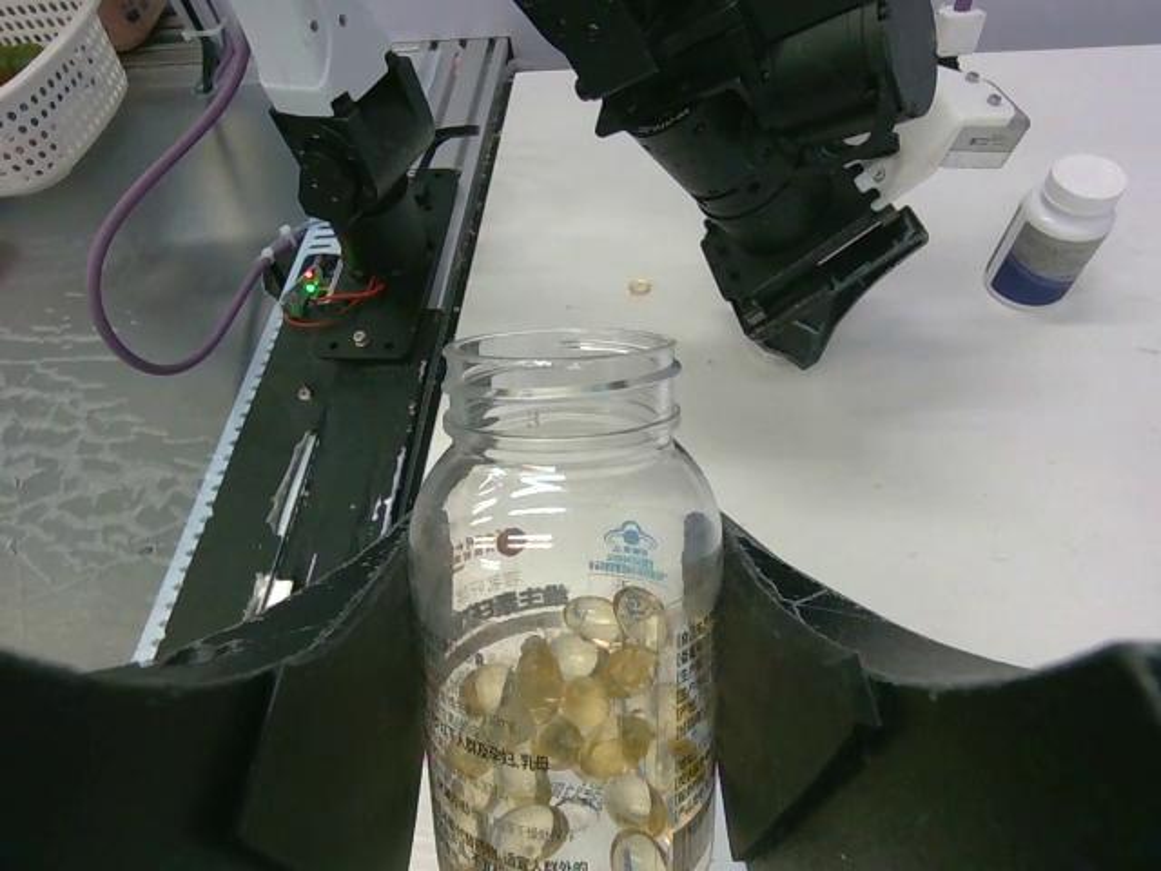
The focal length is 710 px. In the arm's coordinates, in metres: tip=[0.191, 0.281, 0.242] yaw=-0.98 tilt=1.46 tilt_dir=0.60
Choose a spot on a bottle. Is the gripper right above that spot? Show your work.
Bottle: at (566, 525)
Going straight down, the gripper lands at: (571, 517)
Offset right in the picture ≈ 0.002 m
Offset up in the picture ≈ -0.023 m
Picture right, in the arm's axes = (cos(yaw), sin(yaw)) = (cos(-0.98), sin(-0.98)) = (0.557, -0.830)
Picture up, in the arm's axes = (-sin(yaw), cos(yaw)) = (0.830, 0.557)
Move = offset right × picture right + offset up × picture up = 0.002 × (0.557, -0.830) + (-0.023) × (0.830, 0.557) = (-0.018, -0.014) m
New position = tip + move = (0.191, 0.281) + (-0.018, -0.014) = (0.173, 0.267) m
Length of the move = √((-0.018)² + (-0.014)²) = 0.023 m
Lined up (within 0.02 m)? 0.023 ≥ 0.02, so no
